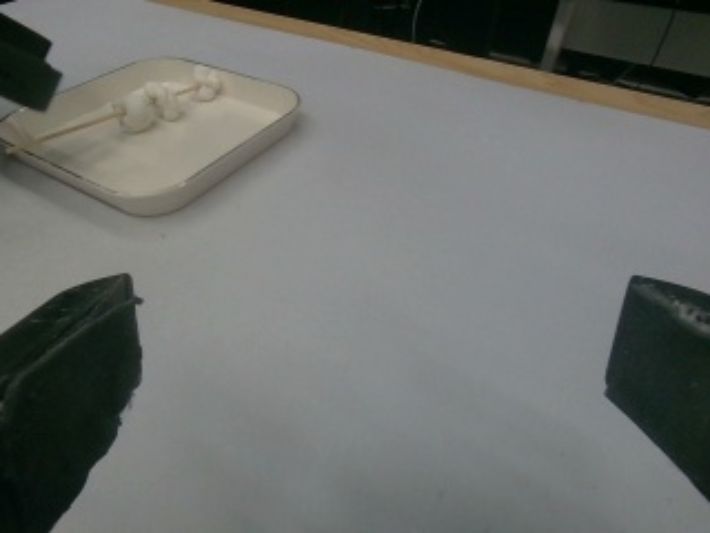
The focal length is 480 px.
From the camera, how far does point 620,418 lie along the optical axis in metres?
0.18

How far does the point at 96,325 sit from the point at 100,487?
11.0cm

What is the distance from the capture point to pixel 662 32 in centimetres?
138.3

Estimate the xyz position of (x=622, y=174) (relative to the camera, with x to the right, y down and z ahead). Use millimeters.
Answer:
(158, -55, 297)

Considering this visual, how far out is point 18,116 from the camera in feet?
0.95

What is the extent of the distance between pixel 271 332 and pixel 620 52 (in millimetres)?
1637

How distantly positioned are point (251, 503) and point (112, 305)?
0.332ft

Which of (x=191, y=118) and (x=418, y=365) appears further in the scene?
(x=191, y=118)

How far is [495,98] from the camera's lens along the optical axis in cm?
36.9

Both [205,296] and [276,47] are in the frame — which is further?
[276,47]

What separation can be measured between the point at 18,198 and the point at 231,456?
0.20 metres

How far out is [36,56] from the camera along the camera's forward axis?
25.2cm

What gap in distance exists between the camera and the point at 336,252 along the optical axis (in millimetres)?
236

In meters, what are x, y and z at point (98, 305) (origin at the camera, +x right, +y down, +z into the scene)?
(-0.040, 0.006, 0.072)

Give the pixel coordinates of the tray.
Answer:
[220,156]

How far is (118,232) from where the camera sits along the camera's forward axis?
0.24 meters

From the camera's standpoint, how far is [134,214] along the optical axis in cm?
24.8

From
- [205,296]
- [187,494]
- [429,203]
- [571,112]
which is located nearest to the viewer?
[187,494]
